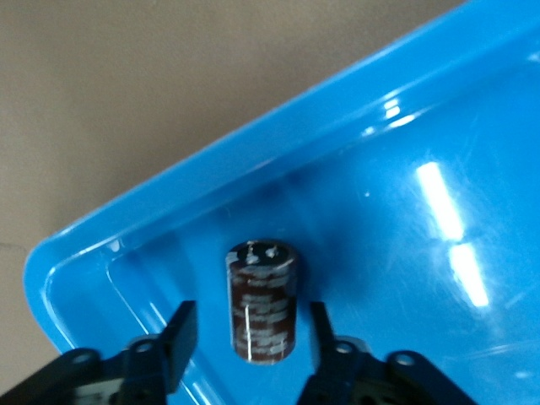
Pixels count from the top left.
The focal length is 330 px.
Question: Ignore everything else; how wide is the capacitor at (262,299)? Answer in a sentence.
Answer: The physical width of the capacitor at (262,299) comes out to 2.8 cm.

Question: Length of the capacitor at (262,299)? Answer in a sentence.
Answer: The span of the capacitor at (262,299) along its longest direction is 5.3 cm.

